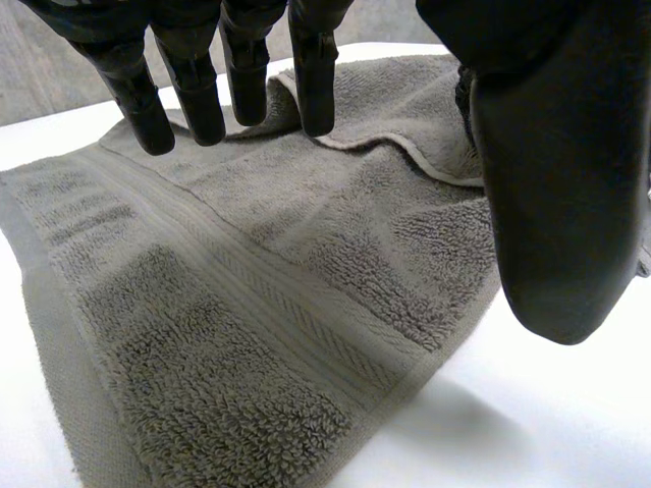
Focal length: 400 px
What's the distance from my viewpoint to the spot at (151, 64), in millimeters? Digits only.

662

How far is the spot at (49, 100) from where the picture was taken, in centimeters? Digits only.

59.1

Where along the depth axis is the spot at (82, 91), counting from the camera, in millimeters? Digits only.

613

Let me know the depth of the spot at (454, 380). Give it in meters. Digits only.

0.134

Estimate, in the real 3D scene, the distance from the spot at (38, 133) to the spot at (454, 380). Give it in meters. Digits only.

0.576

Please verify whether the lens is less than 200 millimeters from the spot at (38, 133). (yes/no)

no

